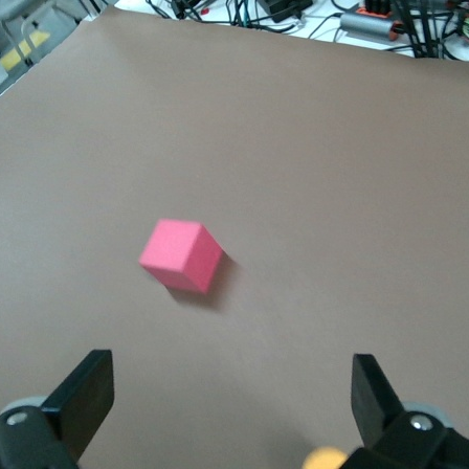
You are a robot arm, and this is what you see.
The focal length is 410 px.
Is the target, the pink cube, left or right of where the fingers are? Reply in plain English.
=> The side of the gripper that the pink cube is on is the left.
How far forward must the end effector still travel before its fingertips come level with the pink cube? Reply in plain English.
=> Along where the gripper points, the separation between its tips and the pink cube is 269 mm.
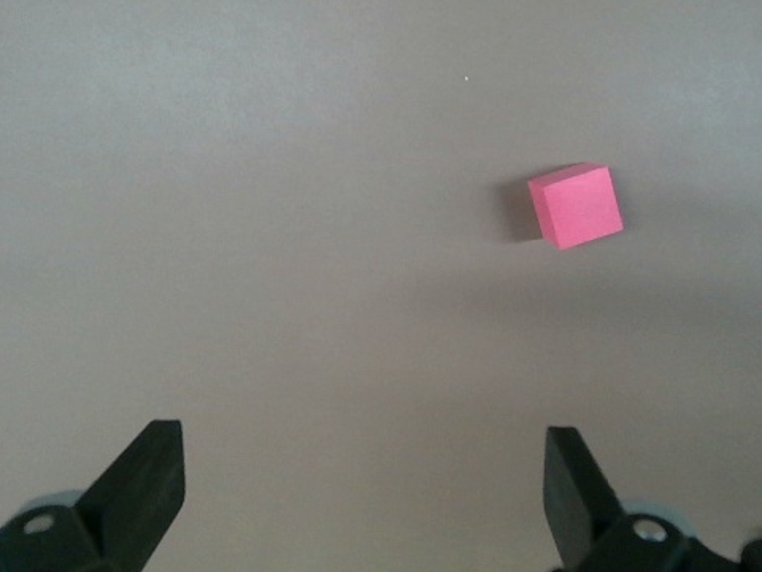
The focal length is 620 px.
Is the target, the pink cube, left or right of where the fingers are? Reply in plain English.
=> The side of the gripper that the pink cube is on is the right.
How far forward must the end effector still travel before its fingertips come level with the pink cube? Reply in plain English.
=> Along where the gripper points, the separation between its tips and the pink cube is 381 mm.
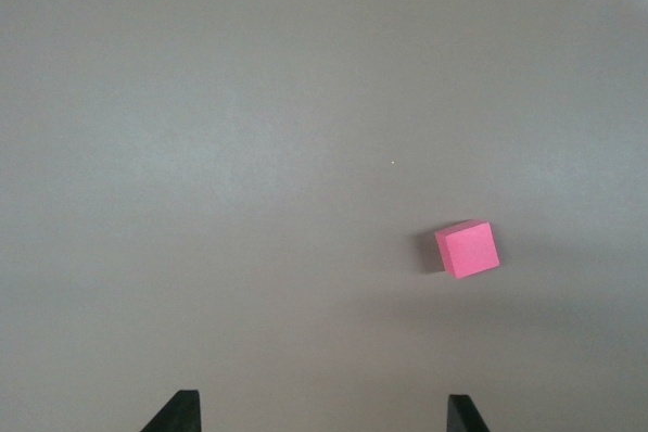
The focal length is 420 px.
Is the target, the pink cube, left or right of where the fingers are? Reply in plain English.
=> The side of the gripper that the pink cube is on is the right.
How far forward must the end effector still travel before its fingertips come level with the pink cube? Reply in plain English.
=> Along where the gripper points, the separation between its tips and the pink cube is 383 mm.
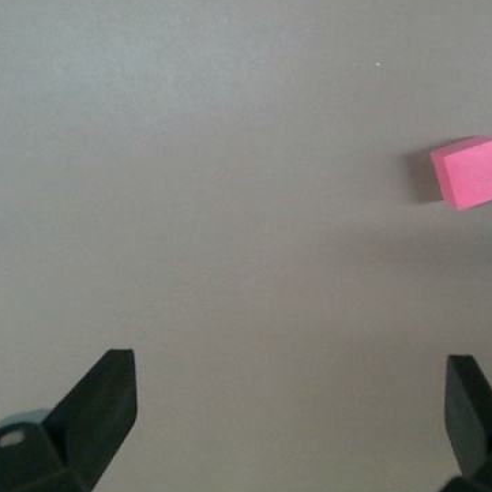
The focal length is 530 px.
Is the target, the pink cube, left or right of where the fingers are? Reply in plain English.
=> The side of the gripper that the pink cube is on is the right.
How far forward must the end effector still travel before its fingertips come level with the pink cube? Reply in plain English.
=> Along where the gripper points, the separation between its tips and the pink cube is 383 mm.
